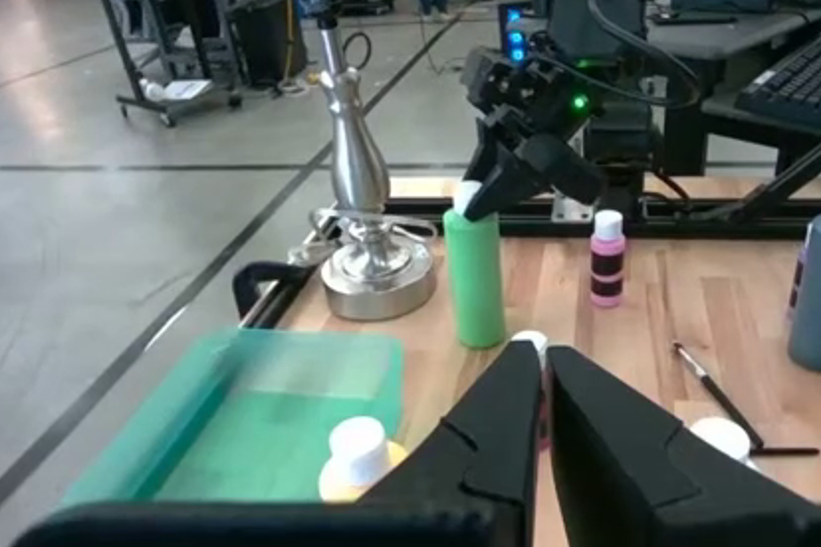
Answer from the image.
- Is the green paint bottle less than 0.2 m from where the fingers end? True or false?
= false
